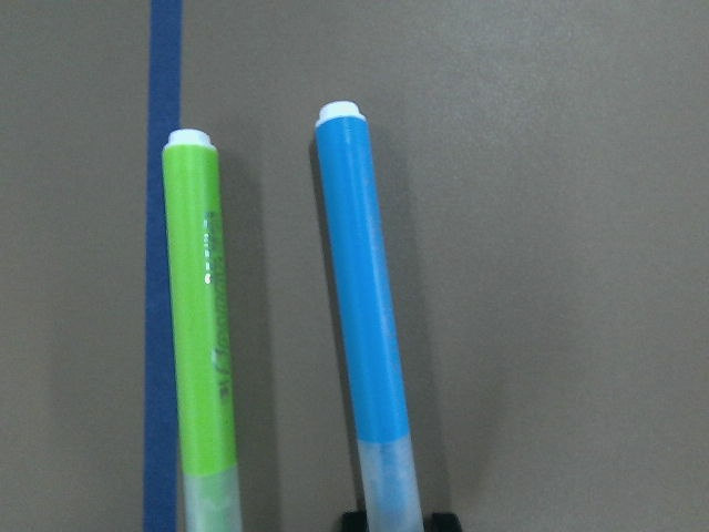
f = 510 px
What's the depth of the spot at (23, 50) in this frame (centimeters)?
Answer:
16.3 centimeters
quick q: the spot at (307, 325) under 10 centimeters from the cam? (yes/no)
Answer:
no
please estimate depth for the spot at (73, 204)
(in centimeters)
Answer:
16.0 centimeters
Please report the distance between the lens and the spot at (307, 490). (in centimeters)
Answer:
15.5 centimeters
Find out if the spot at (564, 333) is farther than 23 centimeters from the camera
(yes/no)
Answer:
no
